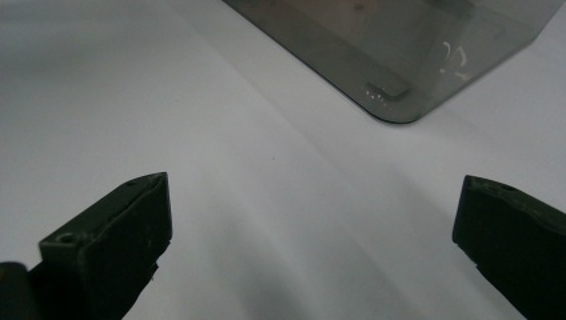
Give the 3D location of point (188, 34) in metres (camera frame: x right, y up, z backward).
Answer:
(-0.074, 0.101, -0.229)

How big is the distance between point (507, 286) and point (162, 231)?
9.0cm

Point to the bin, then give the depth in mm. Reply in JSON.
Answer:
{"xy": [401, 74], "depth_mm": 192}

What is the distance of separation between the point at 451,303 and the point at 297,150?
98 millimetres

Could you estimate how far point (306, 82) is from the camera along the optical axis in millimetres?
192

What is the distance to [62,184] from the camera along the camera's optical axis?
15.5 centimetres

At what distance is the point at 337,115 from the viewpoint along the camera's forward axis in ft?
0.572

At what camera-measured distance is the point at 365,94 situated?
182 mm

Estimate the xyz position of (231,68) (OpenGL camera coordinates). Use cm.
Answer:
(-3.5, 6.5, -20.3)

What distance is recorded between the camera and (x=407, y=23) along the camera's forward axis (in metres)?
0.226

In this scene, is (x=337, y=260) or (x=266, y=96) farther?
(x=266, y=96)

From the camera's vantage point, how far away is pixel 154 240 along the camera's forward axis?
2.91 inches

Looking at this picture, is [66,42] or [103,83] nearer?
[103,83]

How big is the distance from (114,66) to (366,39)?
0.613 ft

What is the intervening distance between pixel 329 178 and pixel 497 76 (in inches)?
5.47

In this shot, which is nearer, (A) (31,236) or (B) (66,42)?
(A) (31,236)

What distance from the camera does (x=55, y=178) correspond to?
15.7cm

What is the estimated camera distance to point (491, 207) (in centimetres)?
7.4
